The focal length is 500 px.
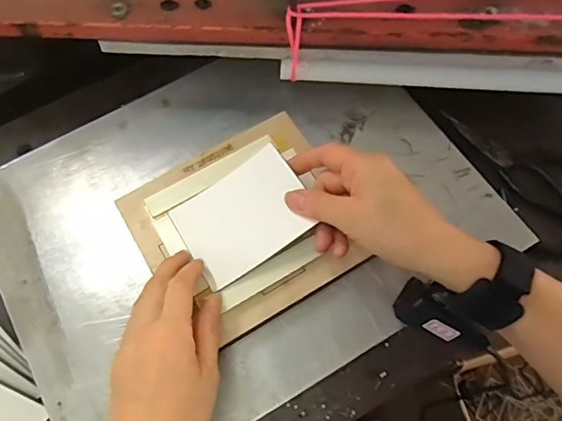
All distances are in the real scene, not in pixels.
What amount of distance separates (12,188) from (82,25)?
6.51 inches

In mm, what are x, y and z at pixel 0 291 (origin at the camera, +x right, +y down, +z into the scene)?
(-245, 70, 419)

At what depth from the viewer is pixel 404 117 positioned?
493 mm

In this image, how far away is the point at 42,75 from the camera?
60.9 centimetres

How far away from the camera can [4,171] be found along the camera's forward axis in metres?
0.466

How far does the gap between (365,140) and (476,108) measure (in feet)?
0.434

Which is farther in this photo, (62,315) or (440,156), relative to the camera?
(440,156)

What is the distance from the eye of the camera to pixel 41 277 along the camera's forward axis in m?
0.424

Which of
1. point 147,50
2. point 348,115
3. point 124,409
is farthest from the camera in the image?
point 348,115

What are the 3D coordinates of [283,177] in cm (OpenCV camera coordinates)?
(0.1, -2.7, 41.6)

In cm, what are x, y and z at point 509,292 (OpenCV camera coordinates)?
(14.7, 5.3, 33.3)

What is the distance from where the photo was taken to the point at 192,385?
319 mm

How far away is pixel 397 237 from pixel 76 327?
27.0 cm

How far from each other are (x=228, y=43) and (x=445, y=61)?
0.603 ft

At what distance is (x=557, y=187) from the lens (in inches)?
19.44

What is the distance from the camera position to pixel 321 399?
16.49 inches

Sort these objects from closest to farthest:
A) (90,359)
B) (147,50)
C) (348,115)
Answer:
(90,359) → (147,50) → (348,115)

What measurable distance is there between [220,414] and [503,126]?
1.290 feet

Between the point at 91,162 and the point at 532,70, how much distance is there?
40.2 cm

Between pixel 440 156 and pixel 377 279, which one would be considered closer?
pixel 377 279

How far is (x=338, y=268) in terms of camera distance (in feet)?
1.372

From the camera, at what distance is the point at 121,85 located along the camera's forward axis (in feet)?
1.840

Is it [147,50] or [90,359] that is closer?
[90,359]
